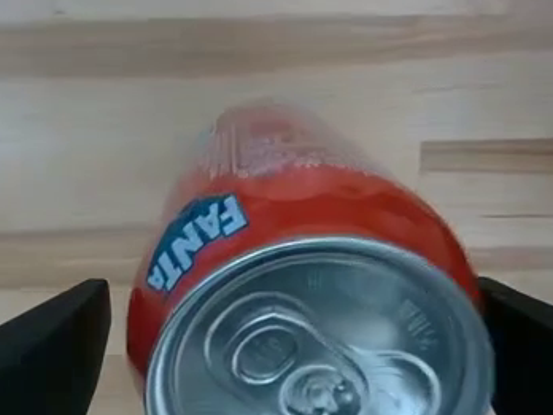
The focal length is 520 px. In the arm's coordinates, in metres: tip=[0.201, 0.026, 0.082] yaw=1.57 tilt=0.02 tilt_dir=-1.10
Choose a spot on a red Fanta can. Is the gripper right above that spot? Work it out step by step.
Red Fanta can: at (307, 356)
Going straight down, the gripper lands at: (295, 305)
Gap right in the picture: about 0.000 m
Gap up in the picture: about 0.005 m, ignoring height (the point only appears below the landing spot because of the viewpoint)
Picture right, in the arm's axes = (cos(yaw), sin(yaw)) = (cos(1.57), sin(1.57)) = (0.001, 1.000)
Picture up, in the arm's axes = (-sin(yaw), cos(yaw)) = (-1.000, 0.001)
Move = gap right * picture right + gap up * picture up = 0.000 * (0.001, 1.000) + 0.005 * (-1.000, 0.001) = (-0.005, 0.000) m
Target = tip + move = (0.201, 0.026) + (-0.005, 0.000) = (0.196, 0.026) m
Length of the move = sqrt((-0.005)^2 + 0.000^2) = 0.005 m
Lined up (within 0.02 m)? 0.005 < 0.02, so yes
